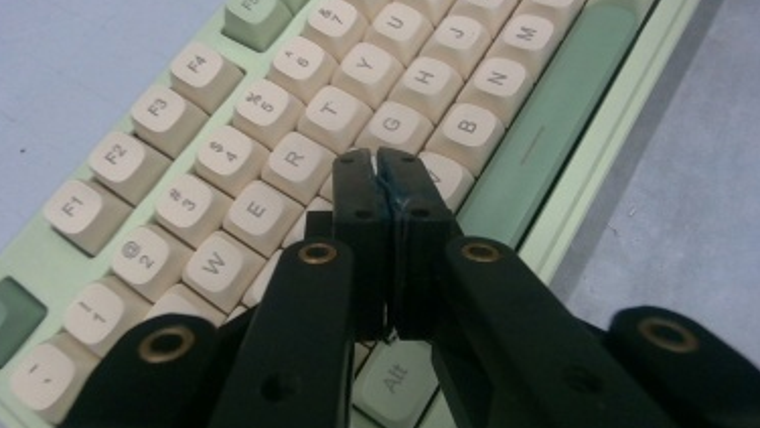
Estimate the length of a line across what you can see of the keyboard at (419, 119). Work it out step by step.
Actual span ~ 21.7 cm
Opposite edges: (9, 246), (675, 41)
Span in the image = sqrt((675 - 9)**2 + (246 - 41)**2) = 697 px
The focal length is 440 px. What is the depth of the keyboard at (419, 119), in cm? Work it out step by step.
Depth = focal length * actual span / span in the image = 440 * 21.7 / 697 = 13.7 cm
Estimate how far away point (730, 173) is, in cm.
13.7
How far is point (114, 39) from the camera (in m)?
0.21
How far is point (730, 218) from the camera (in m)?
0.13
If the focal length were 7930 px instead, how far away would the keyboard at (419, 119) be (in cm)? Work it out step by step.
Depth = focal length * actual span / span in the image = 7930 * 21.7 / 697 = 246.9 cm
